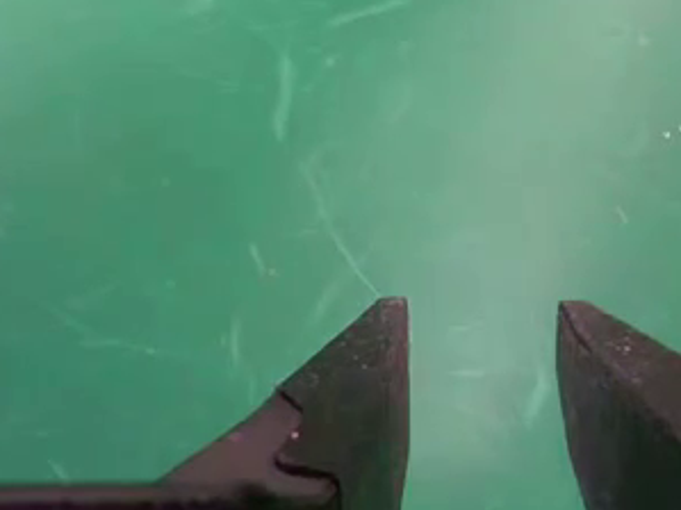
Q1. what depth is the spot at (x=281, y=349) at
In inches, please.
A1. Maybe 10.4 inches.

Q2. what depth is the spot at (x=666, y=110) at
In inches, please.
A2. Maybe 11.4 inches.

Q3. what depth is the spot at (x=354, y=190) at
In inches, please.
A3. Maybe 10.9 inches.

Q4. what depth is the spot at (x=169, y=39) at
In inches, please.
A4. Maybe 11.4 inches.

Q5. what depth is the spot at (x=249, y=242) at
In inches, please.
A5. Maybe 10.7 inches.

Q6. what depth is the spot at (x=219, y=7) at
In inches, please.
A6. Maybe 11.6 inches.

